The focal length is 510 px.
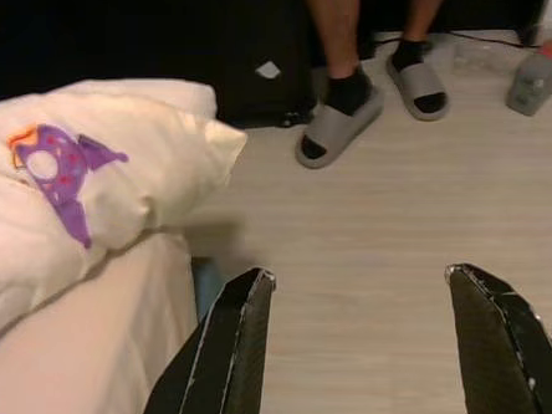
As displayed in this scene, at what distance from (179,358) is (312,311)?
0.882 metres

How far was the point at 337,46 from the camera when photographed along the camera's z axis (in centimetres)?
107.8

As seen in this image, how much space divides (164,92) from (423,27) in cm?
85.3

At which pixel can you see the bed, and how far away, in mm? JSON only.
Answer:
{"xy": [39, 395], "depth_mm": 480}

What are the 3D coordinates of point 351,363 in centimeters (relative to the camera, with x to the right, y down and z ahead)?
(12.7, 26.8, 87.2)

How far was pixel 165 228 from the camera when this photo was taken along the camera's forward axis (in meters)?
0.636

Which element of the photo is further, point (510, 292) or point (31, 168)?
point (31, 168)

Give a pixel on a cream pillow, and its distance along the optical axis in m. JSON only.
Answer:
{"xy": [65, 185], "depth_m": 0.528}

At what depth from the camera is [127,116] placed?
1.860 feet

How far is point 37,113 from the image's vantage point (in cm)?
54.7

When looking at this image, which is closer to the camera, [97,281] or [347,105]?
[97,281]

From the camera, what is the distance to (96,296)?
0.553 m

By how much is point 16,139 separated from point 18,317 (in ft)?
0.570

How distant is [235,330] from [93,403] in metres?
0.445

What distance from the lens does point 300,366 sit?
2.888 ft

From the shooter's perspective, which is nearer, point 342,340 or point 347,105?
point 342,340

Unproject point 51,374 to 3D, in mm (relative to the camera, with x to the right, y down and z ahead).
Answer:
(-205, 155, 493)

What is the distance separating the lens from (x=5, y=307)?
0.513m

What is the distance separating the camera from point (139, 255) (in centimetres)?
59.3
